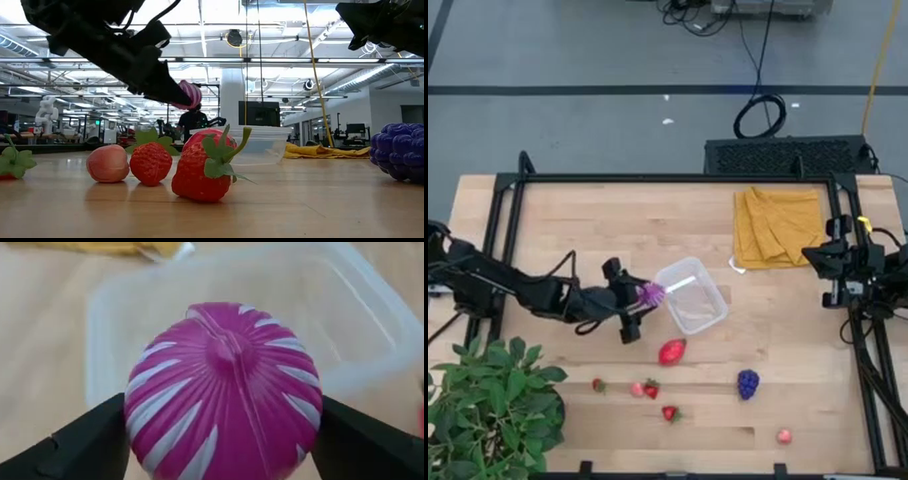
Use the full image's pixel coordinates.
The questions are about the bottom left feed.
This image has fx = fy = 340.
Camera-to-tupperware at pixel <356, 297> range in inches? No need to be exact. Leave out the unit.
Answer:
10
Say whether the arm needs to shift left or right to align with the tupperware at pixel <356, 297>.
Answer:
right
